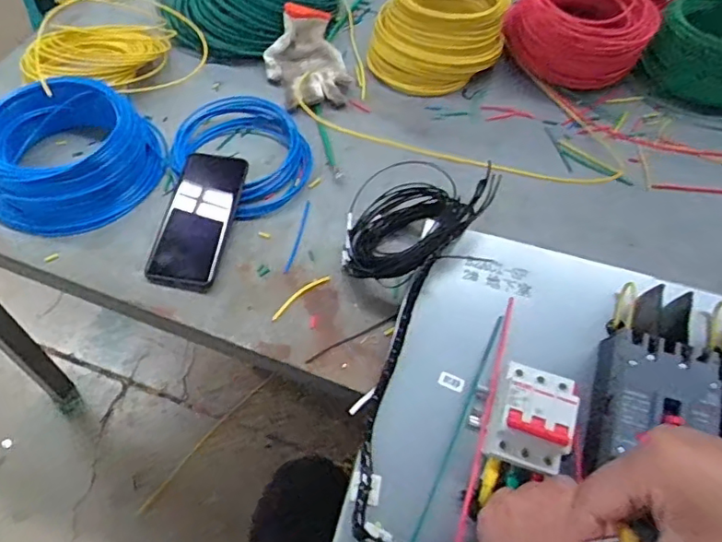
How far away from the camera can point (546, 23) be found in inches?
30.16

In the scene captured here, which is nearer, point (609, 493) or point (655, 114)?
point (609, 493)

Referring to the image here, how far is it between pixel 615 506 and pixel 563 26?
64.5 cm

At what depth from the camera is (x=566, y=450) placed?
452mm

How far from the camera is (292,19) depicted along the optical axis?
776mm

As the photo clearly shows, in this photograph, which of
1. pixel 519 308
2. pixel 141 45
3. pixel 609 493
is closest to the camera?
pixel 609 493

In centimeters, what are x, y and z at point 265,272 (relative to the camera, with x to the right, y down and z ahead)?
(-10.3, 0.1, 60.2)

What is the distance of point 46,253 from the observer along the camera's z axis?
1.967 feet

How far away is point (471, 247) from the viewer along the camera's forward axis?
1.893ft

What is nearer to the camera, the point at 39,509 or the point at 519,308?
the point at 519,308

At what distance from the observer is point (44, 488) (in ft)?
3.514

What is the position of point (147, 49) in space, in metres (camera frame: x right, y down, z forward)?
(-0.303, -0.314, 0.769)

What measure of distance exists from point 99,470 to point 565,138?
98.0 cm

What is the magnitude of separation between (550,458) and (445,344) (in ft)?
0.435

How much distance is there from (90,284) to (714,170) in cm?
75.1

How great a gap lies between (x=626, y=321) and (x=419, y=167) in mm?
267

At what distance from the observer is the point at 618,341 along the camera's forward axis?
1.596 feet

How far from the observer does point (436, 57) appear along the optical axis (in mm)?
770

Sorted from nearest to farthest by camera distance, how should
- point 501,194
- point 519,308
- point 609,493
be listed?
point 609,493 < point 519,308 < point 501,194

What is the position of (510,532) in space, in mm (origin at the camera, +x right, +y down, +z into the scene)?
(105, 184, 413)

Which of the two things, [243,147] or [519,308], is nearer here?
[519,308]

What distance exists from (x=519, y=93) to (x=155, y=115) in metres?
0.507

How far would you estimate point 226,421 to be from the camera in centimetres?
113.0
